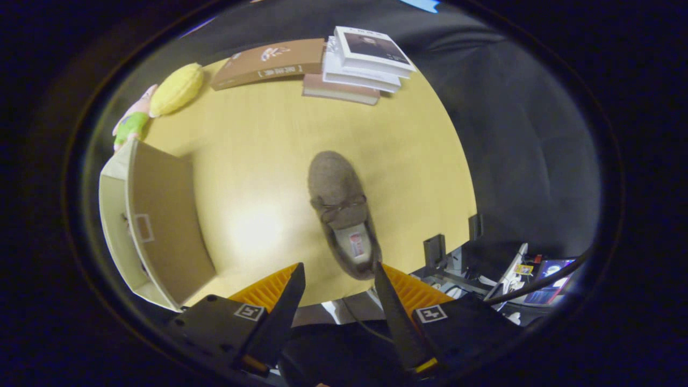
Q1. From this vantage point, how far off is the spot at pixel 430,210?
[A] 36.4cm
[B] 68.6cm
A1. [A] 36.4cm

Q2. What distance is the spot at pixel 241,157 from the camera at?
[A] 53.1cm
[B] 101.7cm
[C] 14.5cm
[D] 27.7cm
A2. [D] 27.7cm

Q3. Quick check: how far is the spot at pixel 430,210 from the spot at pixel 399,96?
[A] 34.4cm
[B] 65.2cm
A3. [A] 34.4cm

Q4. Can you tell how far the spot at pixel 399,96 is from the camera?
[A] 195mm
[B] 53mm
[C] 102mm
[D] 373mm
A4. [D] 373mm

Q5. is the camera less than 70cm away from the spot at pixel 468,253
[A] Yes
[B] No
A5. [B] No

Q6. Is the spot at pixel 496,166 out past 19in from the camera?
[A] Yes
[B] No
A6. [A] Yes

